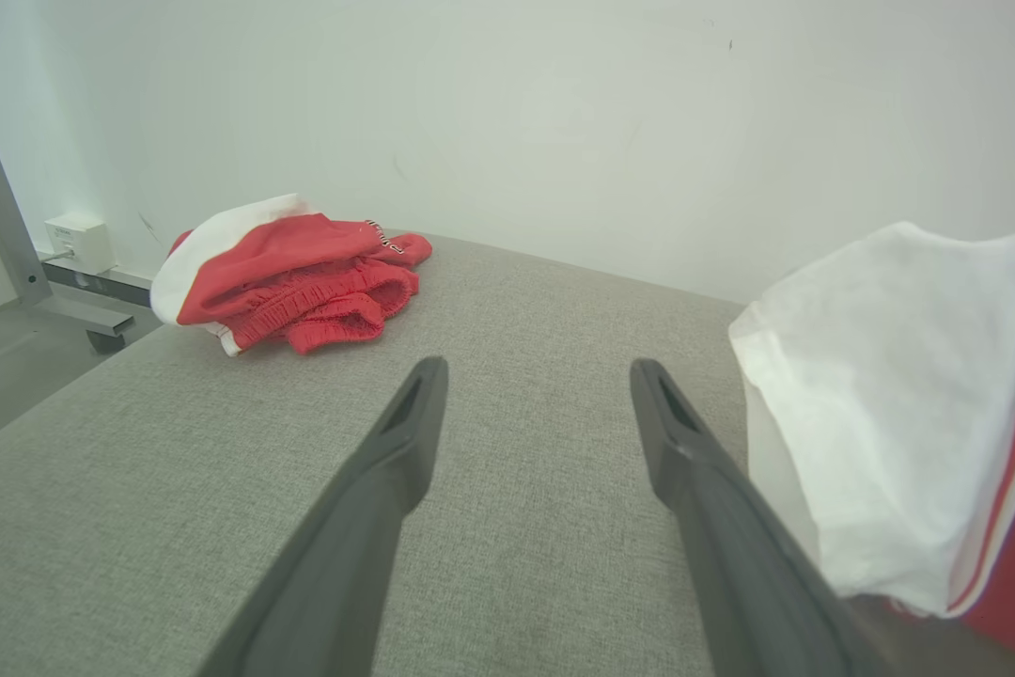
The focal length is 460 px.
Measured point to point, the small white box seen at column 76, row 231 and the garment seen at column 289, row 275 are 79.4 centimetres apart.
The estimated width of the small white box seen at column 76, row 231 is 9.3 centimetres.
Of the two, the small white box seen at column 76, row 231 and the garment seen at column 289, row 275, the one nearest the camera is the garment.
